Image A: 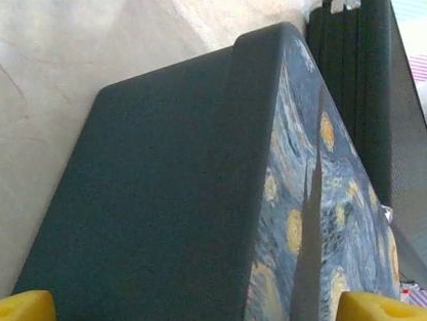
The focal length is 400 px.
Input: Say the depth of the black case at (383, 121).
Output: 0.288 m
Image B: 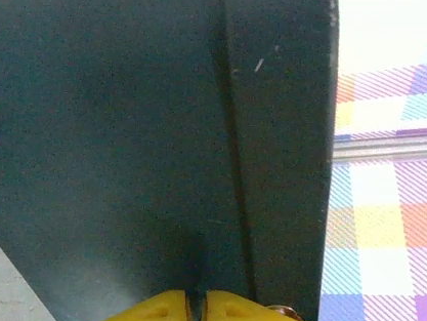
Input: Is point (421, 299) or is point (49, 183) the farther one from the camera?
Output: point (421, 299)
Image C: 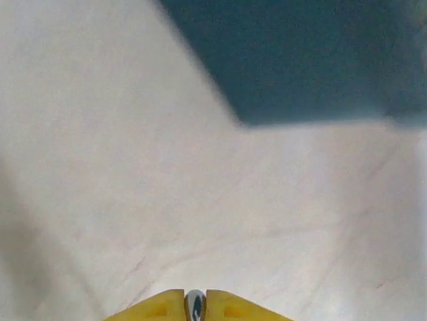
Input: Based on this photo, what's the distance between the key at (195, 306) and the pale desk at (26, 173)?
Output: 0.058 m
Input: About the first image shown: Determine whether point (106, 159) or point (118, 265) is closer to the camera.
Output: point (118, 265)
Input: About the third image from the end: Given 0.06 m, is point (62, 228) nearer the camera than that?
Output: no
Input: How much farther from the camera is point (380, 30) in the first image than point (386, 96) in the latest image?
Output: 0.199 m
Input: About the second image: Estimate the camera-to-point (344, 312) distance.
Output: 0.771 m
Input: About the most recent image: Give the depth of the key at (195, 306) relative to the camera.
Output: 0.081 m
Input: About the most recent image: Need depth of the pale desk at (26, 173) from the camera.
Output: 0.104 m
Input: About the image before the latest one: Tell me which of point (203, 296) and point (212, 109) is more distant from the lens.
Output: point (203, 296)
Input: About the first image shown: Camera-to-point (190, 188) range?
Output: 0.099 m
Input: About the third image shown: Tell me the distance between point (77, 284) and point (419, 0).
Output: 0.117 m
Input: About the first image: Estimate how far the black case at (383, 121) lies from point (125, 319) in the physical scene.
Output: 0.251 m
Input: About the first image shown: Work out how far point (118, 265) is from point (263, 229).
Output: 0.038 m
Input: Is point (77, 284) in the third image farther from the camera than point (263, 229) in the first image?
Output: yes
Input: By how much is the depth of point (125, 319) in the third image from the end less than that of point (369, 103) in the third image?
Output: 0.033 m
